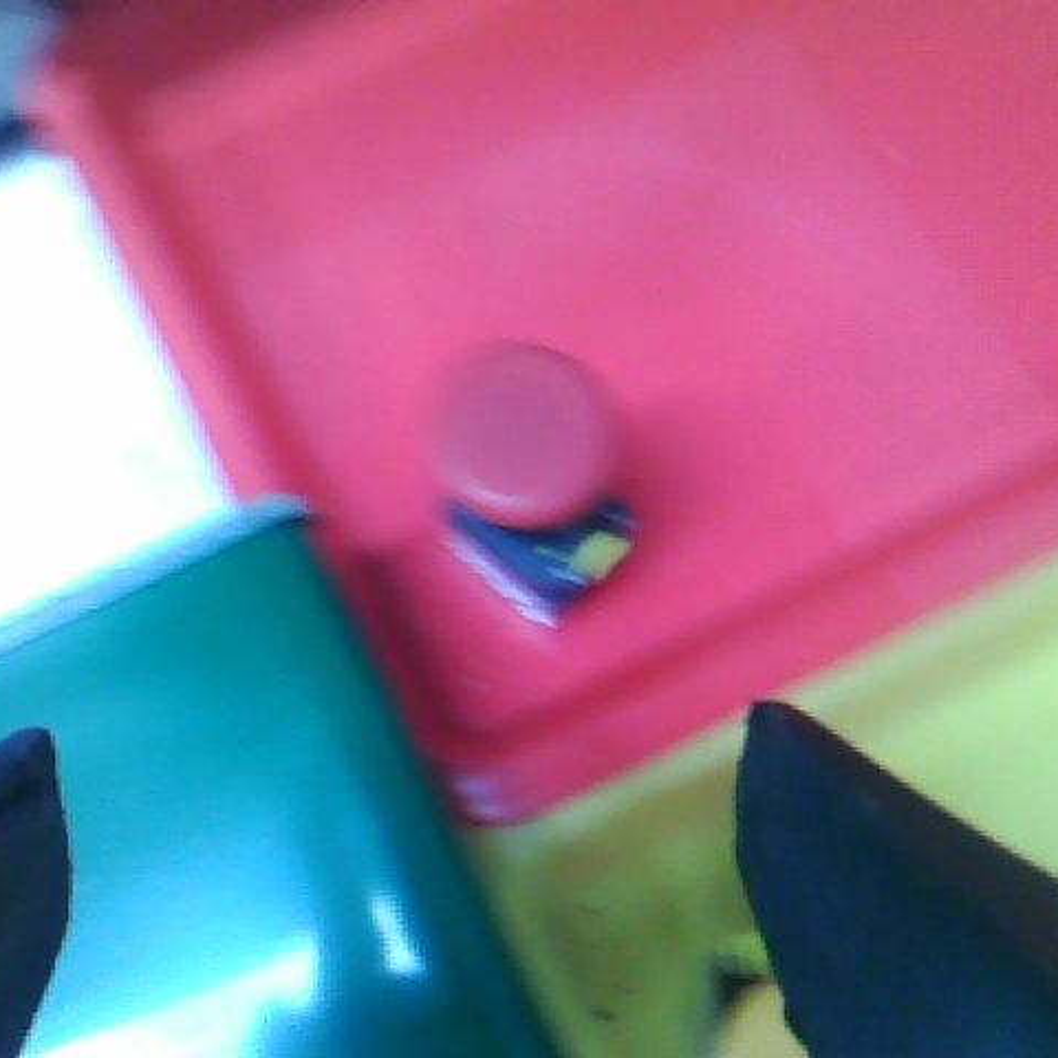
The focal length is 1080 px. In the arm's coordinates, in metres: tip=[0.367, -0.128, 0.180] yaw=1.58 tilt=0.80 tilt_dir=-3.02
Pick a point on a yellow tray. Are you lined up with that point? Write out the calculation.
Yellow tray: pixel (613, 891)
Going straight down, the gripper lands at: (475, 889)
Gap right in the image ≈ 0.029 m
Gap up in the image ≈ 0.005 m
Image right, in the arm's axes = (cos(yaw), sin(yaw)) = (cos(1.58), sin(1.58)) = (-0.009, 1.000)
Image up, in the arm's axes = (-sin(yaw), cos(yaw)) = (-1.000, -0.009)
Move = gap right × image right + gap up × image up = 0.029 × (-0.009, 1.000) + 0.005 × (-1.000, -0.009) = (-0.005, 0.029) m
New position = tip + move = (0.367, -0.128) + (-0.005, 0.029) = (0.362, -0.099) m
Length of the move = √((-0.005)² + 0.029²) = 0.029 m
Lined up (within 0.02 m)? 0.029 ≥ 0.02, so no
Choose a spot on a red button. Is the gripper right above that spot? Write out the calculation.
Red button: pixel (525, 428)
Going straight down, the gripper lands at: (475, 889)
Gap right in the image ≈ 0.016 m
Gap up in the image ≈ 0.084 m
Image right, in the arm's axes = (cos(yaw), sin(yaw)) = (cos(1.58), sin(1.58)) = (-0.009, 1.000)
Image up, in the arm's axes = (-sin(yaw), cos(yaw)) = (-1.000, -0.009)
Move = gap right × image right + gap up × image up = 0.016 × (-0.009, 1.000) + 0.084 × (-1.000, -0.009) = (-0.084, 0.015) m
New position = tip + move = (0.367, -0.128) + (-0.084, 0.015) = (0.283, -0.113) m
Length of the move = √((-0.084)² + 0.015²) = 0.085 m
Lined up (within 0.02 m)? 0.085 ≥ 0.02, so no
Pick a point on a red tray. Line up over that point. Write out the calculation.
Red tray: pixel (805, 221)
Going straight down, the gripper lands at: (475, 889)
Gap right in the image ≈ 0.100 m
Gap up in the image ≈ 0.183 m
Image right, in the arm's axes = (cos(yaw), sin(yaw)) = (cos(1.58), sin(1.58)) = (-0.009, 1.000)
Image up, in the arm's axes = (-sin(yaw), cos(yaw)) = (-1.000, -0.009)
Move = gap right × image right + gap up × image up = 0.100 × (-0.009, 1.000) + 0.183 × (-1.000, -0.009) = (-0.184, 0.098) m
New position = tip + move = (0.367, -0.128) + (-0.184, 0.098) = (0.183, -0.030) m
Length of the move = √((-0.184)² + 0.098²) = 0.208 m
Lined up already (within 0.02 m)? 0.208 ≥ 0.02, so no
